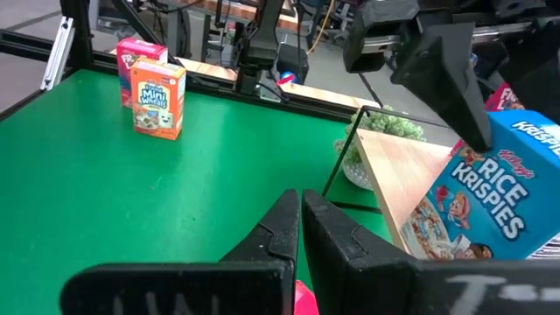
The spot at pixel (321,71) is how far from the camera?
357.0 cm.

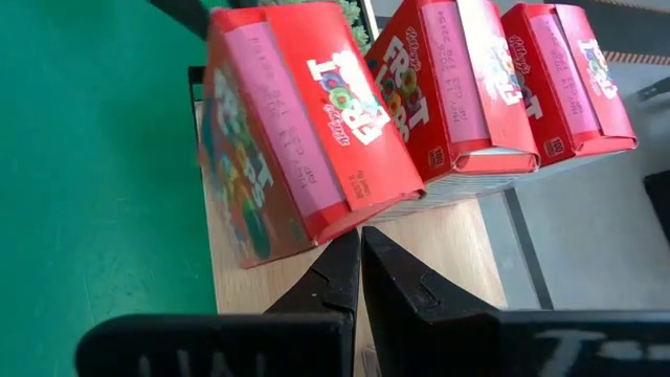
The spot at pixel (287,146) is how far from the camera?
9.2 cm.

